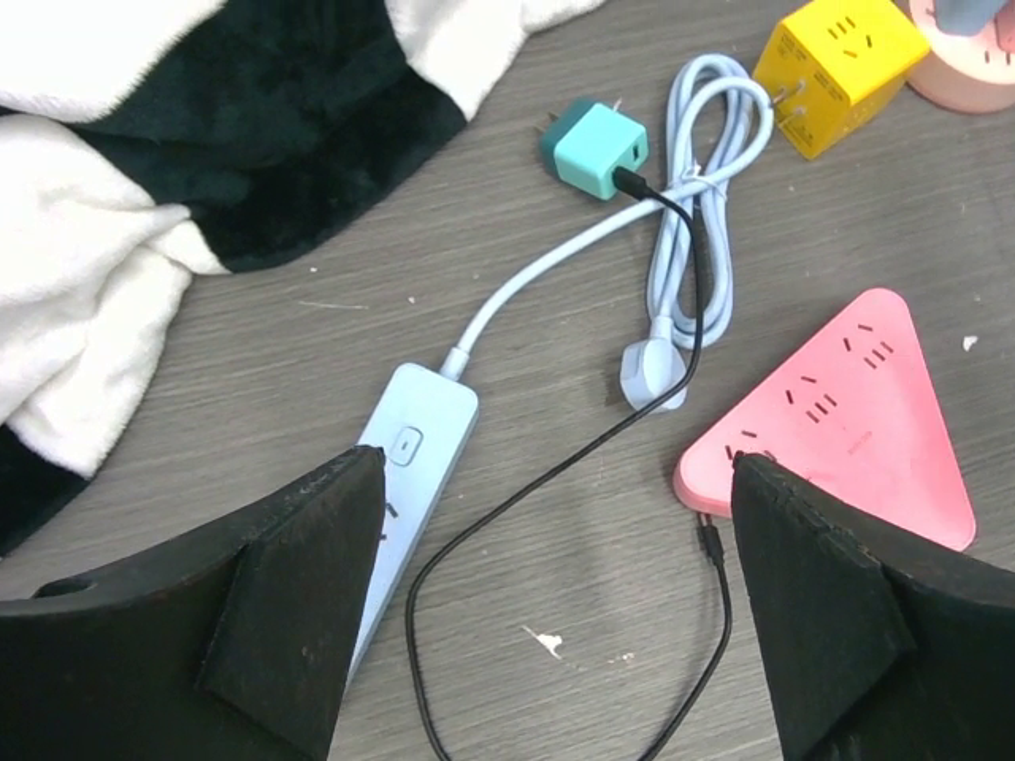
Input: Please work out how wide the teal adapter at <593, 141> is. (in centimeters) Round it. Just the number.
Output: 5
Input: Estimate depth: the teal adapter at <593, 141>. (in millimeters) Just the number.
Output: 358
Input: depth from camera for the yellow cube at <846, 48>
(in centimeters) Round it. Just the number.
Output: 35
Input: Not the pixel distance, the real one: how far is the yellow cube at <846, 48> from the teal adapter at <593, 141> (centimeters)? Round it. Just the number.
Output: 14
